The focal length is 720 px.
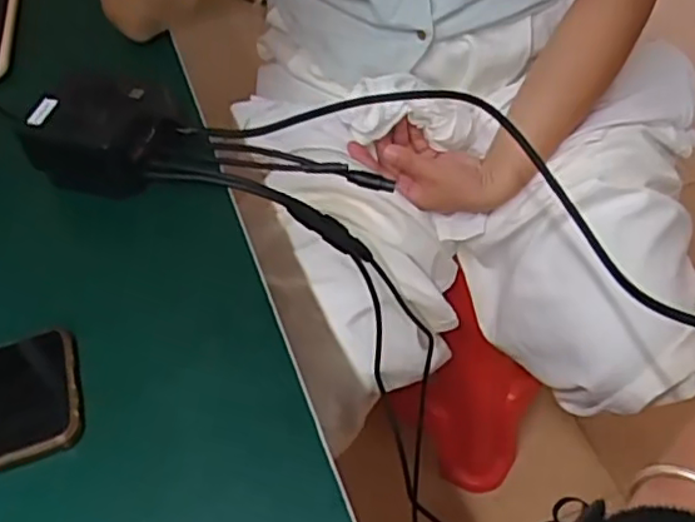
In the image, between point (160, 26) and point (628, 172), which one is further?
point (628, 172)

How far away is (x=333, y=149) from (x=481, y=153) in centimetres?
15.1

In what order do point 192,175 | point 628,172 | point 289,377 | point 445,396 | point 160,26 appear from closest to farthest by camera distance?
point 289,377, point 192,175, point 160,26, point 628,172, point 445,396

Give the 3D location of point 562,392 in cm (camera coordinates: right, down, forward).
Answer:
(21.1, 12.9, 69.9)

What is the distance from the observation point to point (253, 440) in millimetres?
371

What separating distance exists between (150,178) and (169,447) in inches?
7.73

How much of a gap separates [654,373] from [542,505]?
1.704 ft

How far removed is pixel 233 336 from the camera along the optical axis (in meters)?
0.41

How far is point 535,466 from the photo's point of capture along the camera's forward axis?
1.05 metres

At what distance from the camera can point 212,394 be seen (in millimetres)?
396

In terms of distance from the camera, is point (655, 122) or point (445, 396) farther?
point (445, 396)

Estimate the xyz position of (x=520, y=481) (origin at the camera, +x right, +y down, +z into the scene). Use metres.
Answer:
(0.256, 0.327, 1.056)

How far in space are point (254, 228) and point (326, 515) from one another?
1.178 feet

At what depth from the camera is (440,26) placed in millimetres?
669

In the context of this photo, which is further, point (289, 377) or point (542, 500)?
point (542, 500)

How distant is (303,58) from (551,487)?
71.0cm

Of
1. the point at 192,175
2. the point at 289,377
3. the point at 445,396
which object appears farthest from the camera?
the point at 445,396

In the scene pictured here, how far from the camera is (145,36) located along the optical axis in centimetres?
60.6

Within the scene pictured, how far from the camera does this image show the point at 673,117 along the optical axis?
0.70m

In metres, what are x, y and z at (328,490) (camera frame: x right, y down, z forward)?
(-0.009, 0.112, 0.350)

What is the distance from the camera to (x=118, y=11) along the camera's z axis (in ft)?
1.92

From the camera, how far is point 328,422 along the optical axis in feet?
2.11

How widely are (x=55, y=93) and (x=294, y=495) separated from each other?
1.078 ft
